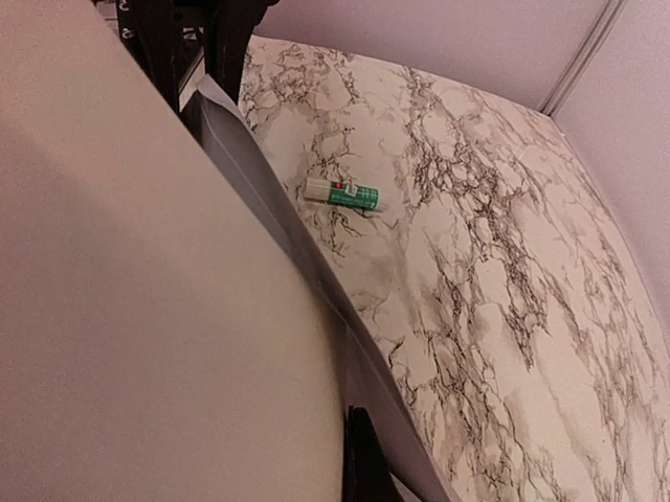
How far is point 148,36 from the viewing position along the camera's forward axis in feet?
0.313

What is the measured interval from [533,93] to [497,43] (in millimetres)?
167

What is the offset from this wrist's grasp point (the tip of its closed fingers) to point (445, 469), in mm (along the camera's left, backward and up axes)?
(-88, -130, -112)

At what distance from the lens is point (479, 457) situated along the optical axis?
232 millimetres

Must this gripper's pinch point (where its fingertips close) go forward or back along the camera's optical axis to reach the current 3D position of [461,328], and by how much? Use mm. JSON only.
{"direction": "forward", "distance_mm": 205}

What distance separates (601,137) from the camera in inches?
21.78

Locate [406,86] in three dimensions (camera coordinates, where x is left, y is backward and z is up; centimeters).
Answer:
(-13.3, -54.5, 26.8)

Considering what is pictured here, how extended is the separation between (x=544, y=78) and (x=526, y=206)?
45.6 cm

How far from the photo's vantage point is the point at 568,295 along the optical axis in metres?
0.356

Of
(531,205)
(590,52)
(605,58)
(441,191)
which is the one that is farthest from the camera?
(590,52)

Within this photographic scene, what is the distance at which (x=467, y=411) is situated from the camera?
25.4 centimetres

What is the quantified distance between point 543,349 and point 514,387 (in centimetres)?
6.2

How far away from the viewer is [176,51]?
10.4 cm

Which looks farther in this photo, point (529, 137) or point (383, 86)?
point (529, 137)

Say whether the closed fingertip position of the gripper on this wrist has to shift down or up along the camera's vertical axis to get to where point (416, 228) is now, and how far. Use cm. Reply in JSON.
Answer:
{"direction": "up", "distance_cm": 7.2}

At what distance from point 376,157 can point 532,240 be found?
21.7 centimetres

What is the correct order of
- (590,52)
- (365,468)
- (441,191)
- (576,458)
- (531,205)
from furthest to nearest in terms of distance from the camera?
(590,52) → (531,205) → (441,191) → (576,458) → (365,468)

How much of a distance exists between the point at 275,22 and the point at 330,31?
103mm

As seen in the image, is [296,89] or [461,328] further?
[296,89]

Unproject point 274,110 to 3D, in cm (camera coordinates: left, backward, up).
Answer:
(6.3, -42.1, 17.1)

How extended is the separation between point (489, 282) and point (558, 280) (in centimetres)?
11.3

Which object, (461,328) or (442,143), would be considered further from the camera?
(442,143)

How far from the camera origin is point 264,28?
1.900ft

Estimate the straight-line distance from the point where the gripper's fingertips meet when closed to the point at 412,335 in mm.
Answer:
205

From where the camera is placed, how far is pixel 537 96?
2.264 feet

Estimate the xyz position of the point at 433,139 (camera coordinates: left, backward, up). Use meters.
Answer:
(-0.147, -0.464, 0.149)

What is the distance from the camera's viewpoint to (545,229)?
41.5 cm
